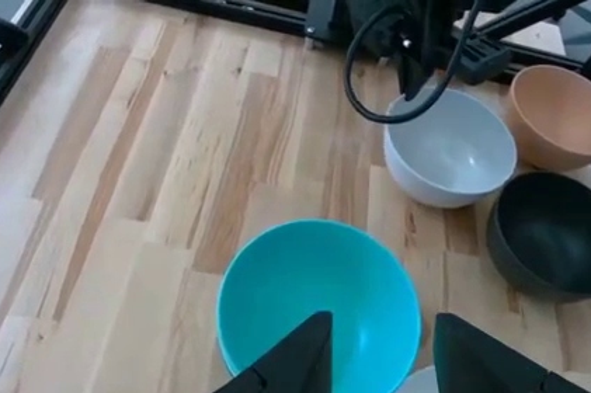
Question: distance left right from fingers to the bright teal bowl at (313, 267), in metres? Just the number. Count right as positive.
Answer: -0.042

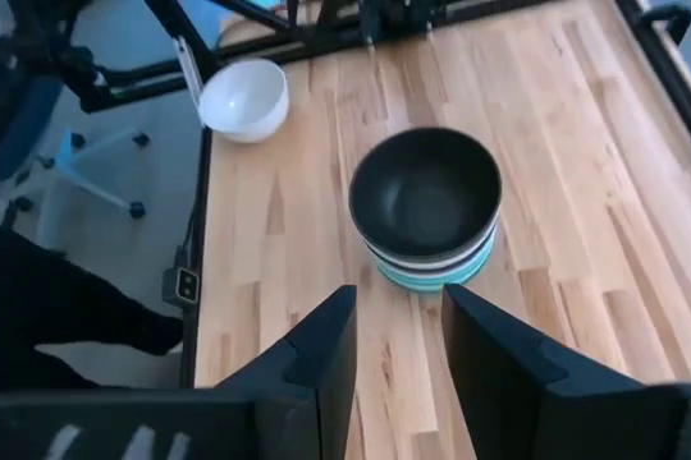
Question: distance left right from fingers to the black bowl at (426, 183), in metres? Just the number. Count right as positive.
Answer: 0.060

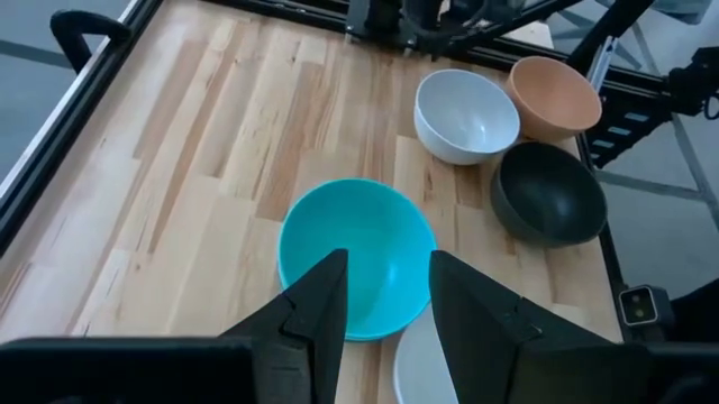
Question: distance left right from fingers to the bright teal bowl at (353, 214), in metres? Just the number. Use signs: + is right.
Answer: -0.020

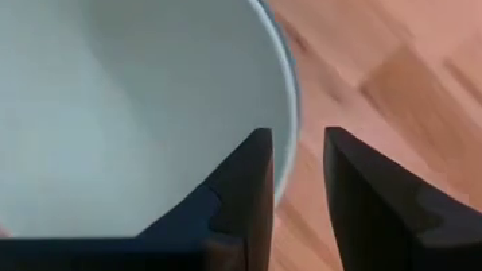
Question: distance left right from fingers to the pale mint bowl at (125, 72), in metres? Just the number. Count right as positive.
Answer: -0.084

